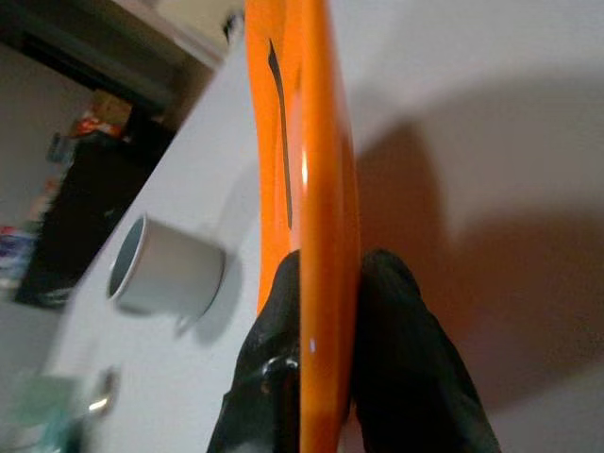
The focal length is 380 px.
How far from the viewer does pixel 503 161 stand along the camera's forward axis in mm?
161

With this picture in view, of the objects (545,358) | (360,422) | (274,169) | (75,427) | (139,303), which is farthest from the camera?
(75,427)

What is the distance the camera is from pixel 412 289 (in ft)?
0.254

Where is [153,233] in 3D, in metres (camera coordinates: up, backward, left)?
(-0.009, -0.322, 0.127)

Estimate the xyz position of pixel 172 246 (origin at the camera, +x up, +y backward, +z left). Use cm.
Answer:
(-2.1, -32.8, 11.3)

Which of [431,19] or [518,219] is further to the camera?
[431,19]

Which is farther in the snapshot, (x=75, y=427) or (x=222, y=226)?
(x=75, y=427)

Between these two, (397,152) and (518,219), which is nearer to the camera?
(518,219)

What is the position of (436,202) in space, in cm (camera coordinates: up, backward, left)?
(0.9, -18.0, -6.2)

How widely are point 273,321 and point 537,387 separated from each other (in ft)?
0.332

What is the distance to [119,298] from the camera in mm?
305

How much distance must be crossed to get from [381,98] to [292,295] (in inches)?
8.10

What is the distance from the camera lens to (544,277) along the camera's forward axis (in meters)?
0.131

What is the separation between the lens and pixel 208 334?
31.3 centimetres

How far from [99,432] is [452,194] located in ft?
1.500

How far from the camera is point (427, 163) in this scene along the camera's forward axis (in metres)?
0.194

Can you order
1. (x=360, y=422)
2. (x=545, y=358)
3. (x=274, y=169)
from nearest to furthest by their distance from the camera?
(x=360, y=422) → (x=545, y=358) → (x=274, y=169)

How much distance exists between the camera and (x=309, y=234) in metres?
0.058

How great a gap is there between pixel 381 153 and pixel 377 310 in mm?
168

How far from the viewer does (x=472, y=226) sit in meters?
0.161

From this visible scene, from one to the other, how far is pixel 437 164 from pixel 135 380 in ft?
1.229

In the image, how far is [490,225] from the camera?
0.507 feet
